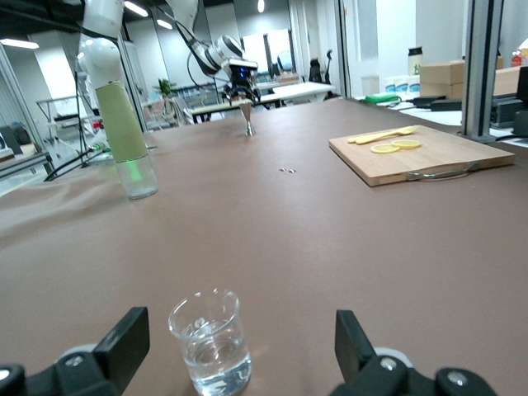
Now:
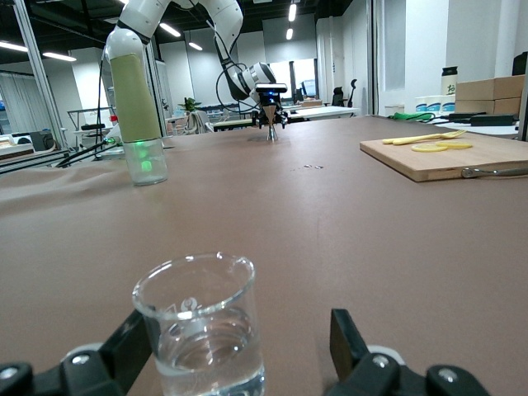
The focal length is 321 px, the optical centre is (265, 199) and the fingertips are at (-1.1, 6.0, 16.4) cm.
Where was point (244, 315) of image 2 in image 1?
[236, 326]
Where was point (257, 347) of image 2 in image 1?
[245, 345]
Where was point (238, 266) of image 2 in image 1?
[228, 297]
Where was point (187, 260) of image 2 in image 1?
[196, 296]
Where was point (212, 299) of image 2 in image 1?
[215, 314]
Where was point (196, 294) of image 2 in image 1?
[204, 315]
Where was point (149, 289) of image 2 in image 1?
[175, 320]
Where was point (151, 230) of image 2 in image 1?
[155, 249]
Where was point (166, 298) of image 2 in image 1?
[185, 322]
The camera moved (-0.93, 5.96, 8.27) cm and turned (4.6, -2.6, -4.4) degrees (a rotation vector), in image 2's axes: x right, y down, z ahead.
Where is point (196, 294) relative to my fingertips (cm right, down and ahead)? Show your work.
Same point in image 1: (204, 315)
Lens distortion: small
With the camera's turn undone = (204, 315) rotated by (-4.6, 2.6, 4.4) degrees = (207, 339)
Shift in y = 339 - 294 = 45 px
Pixels from centre = 339 - 199 = 140 px
Depth = (focal length · move down - pixels from centre · move ahead) / shift = (321 · 5.96 - 140 · 8.27) / 45 = (1913.16 - 1157.8) / 45 = 755.36 / 45 = 16.8 cm
Right of the camera = (x - centre x) · depth / focal length = (196 - 265) · 16.8 / 321 = -3.6 cm
Down from the camera = (y - centre y) · depth / focal length = (294 - 199) · 16.8 / 321 = 5.0 cm
From the fingertips = (right, down, depth) - fingertips = (-3.6, 5.0, 16.8) - (-1.1, 6.0, 16.4) = (-2.5, -1.0, 0.4) cm
If I closed now, would that point be between the fingertips? maybe
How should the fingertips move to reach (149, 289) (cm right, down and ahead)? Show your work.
Same point in image 1: (175, 320)
Lens distortion: small
With the camera's turn undone = (175, 320) rotated by (-4.6, 2.6, 4.4) degrees = (178, 342)
Shift in y = 342 - 289 = 53 px
Pixels from centre = 342 - 199 = 143 px
Depth = (focal length · move down - pixels from centre · move ahead) / shift = (321 · 5.96 - 143 · 8.27) / 53 = (1913.16 - 1182.61) / 53 = 730.55 / 53 = 13.8 cm
Right of the camera = (x - centre x) · depth / focal length = (149 - 265) · 13.8 / 321 = -5.0 cm
Down from the camera = (y - centre y) · depth / focal length = (289 - 199) · 13.8 / 321 = 3.9 cm
From the fingertips = (right, down, depth) - fingertips = (-5.0, 3.9, 13.8) - (-1.1, 6.0, 16.4) = (-3.9, -2.1, -2.6) cm
If I closed now, would that point be between the fingertips? no
